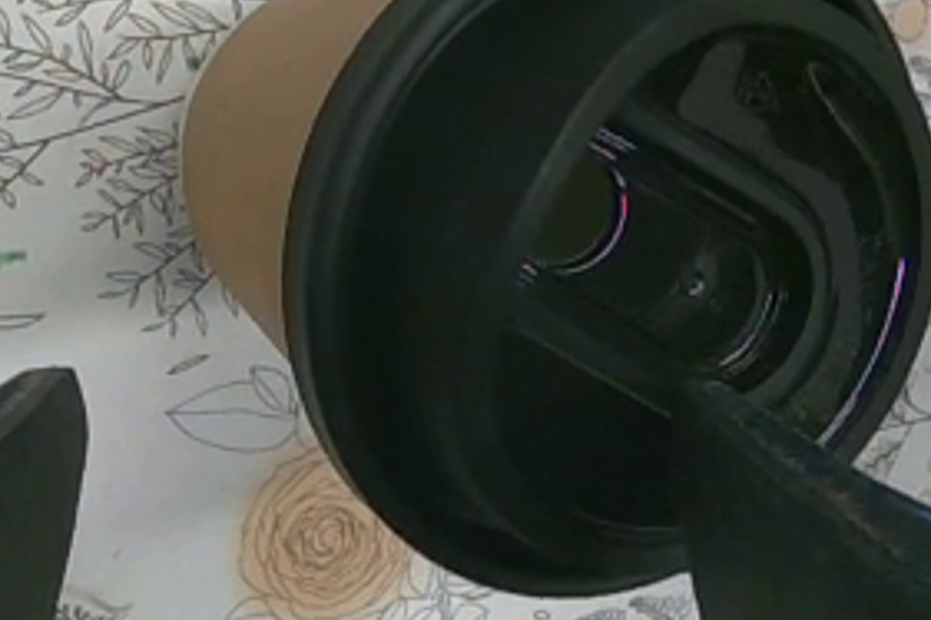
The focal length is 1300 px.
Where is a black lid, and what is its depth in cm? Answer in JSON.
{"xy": [621, 167], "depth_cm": 14.8}
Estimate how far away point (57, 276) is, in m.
0.226
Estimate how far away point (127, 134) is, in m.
0.226
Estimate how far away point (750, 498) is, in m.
0.120
